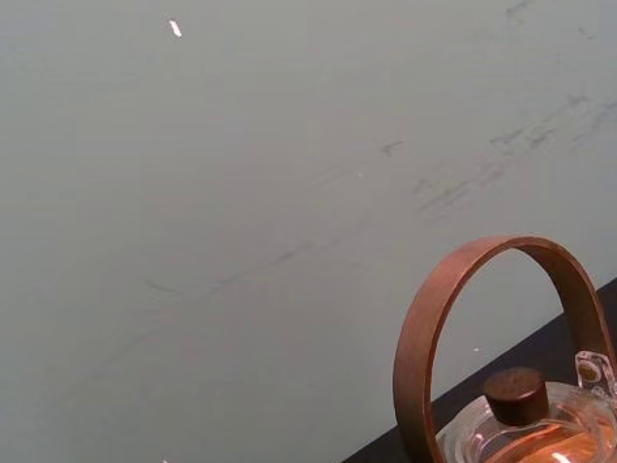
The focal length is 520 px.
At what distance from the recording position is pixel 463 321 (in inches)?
17.47

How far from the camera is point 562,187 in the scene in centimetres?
47.4

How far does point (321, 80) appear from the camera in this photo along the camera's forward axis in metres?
0.400

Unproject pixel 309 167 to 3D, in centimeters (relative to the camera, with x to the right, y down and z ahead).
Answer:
(0.1, -4.9, 40.5)

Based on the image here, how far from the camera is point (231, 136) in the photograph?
387 mm

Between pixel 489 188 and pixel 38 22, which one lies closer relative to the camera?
pixel 38 22

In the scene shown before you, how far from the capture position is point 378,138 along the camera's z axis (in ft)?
1.372

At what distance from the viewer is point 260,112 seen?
1.283 ft

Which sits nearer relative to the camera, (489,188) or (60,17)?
(60,17)

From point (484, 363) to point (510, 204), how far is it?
0.473 ft

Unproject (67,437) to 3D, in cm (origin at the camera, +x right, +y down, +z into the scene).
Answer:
(-18.0, 15.4, 37.6)

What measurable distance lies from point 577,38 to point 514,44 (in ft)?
0.217

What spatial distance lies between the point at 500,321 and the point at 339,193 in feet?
0.623

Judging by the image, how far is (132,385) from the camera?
0.384 m

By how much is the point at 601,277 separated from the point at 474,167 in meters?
0.178

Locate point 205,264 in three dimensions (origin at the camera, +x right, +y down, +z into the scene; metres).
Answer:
(-0.077, 0.025, 0.390)

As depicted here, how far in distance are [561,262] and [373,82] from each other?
0.776 ft

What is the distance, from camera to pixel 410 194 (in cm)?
43.0

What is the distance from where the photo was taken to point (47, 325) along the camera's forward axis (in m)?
0.366

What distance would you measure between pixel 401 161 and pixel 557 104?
163 millimetres
